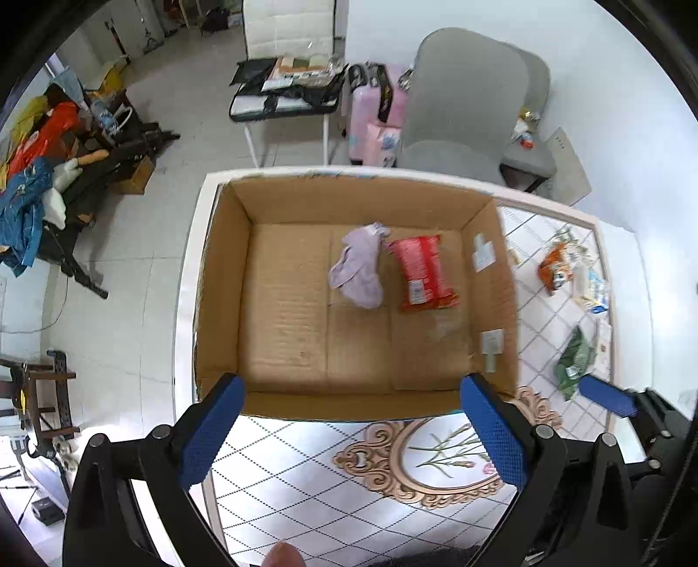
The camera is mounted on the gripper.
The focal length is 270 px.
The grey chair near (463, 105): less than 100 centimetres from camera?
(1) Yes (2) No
1

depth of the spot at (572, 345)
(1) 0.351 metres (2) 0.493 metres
1

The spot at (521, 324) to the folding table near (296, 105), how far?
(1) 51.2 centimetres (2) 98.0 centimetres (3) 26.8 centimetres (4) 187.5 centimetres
2

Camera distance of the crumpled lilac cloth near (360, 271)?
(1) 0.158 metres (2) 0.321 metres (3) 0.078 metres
2

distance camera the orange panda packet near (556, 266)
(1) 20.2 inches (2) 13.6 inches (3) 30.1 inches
2

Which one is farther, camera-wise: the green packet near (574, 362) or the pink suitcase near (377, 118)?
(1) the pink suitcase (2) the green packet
1

